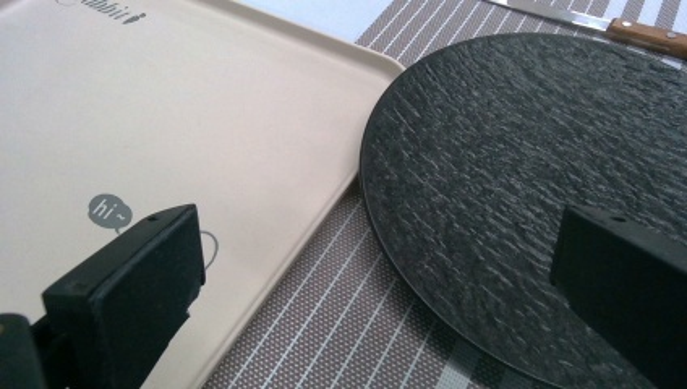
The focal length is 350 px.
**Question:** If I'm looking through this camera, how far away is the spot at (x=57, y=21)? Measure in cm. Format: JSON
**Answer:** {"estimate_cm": 30.4}

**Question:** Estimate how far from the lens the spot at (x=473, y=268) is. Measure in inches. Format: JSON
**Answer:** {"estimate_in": 6.4}

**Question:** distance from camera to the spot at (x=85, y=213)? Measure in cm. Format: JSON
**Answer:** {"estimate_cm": 20.7}

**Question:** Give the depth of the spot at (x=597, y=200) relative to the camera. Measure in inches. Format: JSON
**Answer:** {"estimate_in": 7.2}

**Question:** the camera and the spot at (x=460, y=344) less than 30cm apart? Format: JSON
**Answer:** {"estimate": true}

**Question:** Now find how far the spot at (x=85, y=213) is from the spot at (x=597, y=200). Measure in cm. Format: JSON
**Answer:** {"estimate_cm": 28.6}

